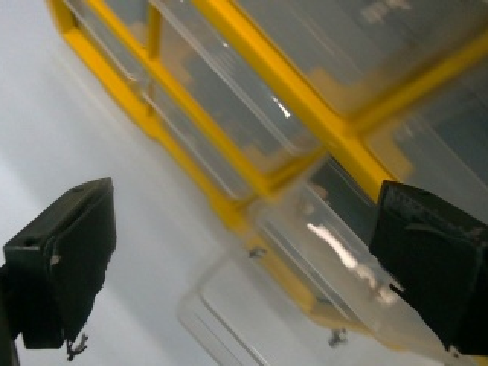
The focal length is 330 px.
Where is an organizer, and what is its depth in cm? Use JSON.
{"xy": [266, 110], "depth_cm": 15.4}
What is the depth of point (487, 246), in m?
0.063
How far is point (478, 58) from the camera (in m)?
0.089
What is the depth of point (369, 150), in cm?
13.2
